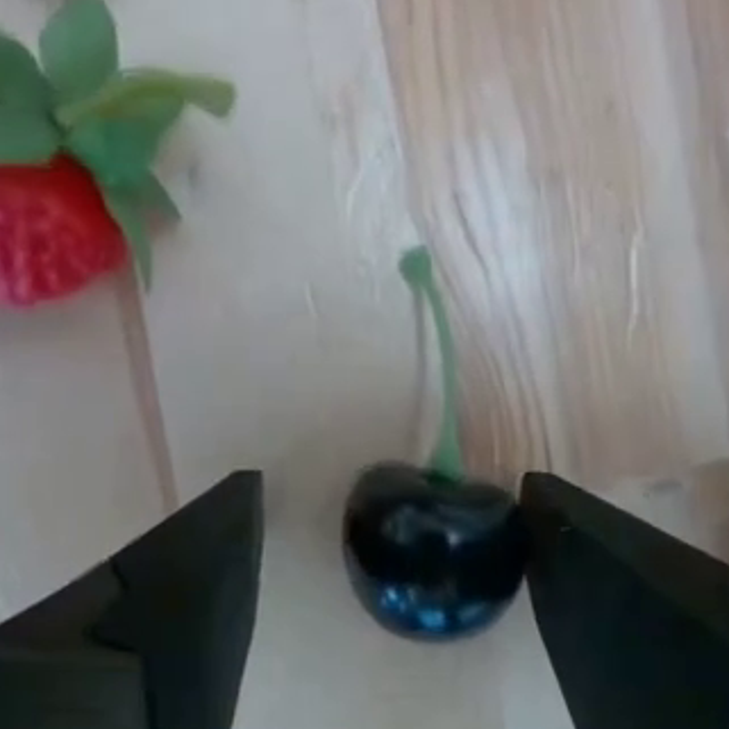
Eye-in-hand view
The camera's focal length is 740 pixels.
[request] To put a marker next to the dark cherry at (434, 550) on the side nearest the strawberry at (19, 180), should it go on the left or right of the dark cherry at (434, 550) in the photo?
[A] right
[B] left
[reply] [B]
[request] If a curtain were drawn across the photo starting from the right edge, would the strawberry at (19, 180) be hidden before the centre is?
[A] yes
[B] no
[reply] [B]
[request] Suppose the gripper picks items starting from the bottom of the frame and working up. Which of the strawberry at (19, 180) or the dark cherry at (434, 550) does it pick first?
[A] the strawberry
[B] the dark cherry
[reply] [B]
